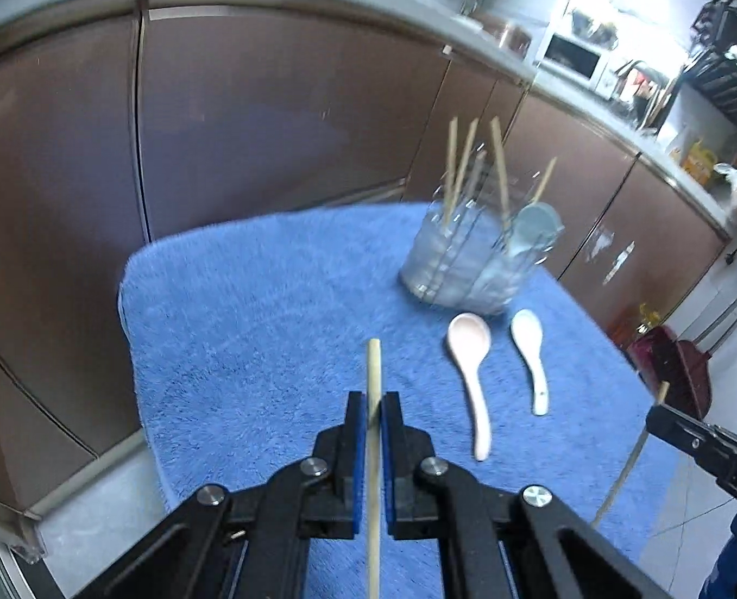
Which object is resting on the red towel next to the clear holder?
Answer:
The towel is actually blue, and two spoons are lying on it near the holder.
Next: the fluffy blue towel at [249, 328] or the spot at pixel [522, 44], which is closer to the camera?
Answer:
The fluffy blue towel at [249, 328].
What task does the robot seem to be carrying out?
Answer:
Sorting chopsticks and spoons
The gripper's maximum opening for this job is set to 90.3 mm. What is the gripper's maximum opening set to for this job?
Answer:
The gripper's maximum opening is set to 90.3 mm.
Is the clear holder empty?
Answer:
No, it holds utensils.
